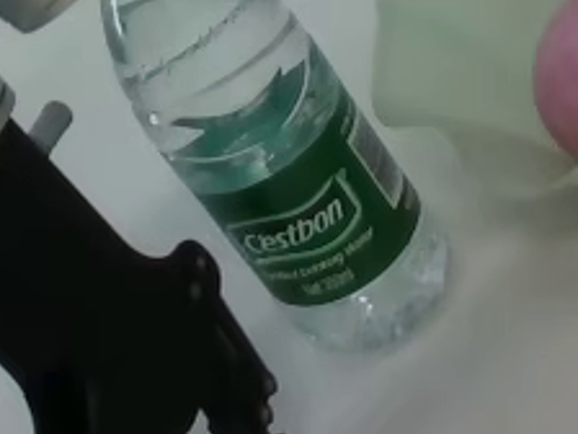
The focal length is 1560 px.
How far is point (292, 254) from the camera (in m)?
0.483
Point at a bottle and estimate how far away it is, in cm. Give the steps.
Pixel: (236, 94)
Edges: (191, 187), (335, 74)
Apparent span = sqrt((335 - 191)**2 + (187 - 74)**2) = 183 px
Physical span ~ 5.6 cm
Depth = focal length * physical span / apparent span = 1560 * 5.6 / 183 = 47.7 cm
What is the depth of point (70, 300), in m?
0.404
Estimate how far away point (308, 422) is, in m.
0.499
